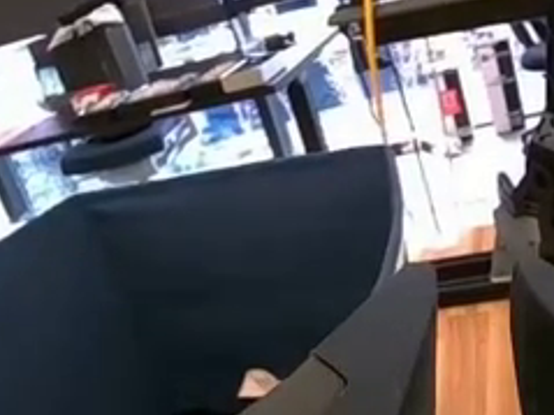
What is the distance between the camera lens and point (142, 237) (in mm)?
606

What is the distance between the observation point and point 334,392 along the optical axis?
6.8cm

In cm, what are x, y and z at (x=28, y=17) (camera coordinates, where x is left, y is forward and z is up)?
(106.8, 345.6, 83.9)

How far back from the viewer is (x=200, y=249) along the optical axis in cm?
59.2

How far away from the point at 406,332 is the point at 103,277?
560 mm

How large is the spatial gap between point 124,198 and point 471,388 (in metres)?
0.359

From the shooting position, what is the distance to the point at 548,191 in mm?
648

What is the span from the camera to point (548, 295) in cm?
8.6

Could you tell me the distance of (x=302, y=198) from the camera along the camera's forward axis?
21.56 inches

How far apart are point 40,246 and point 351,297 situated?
0.743 feet

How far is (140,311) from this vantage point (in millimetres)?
632

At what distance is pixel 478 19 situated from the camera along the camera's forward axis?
1.205 m

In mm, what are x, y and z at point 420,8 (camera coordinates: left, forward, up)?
(-243, 1231, 336)

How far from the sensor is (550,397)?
8.1 centimetres

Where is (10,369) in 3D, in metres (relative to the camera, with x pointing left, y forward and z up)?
(0.172, 0.532, -0.106)
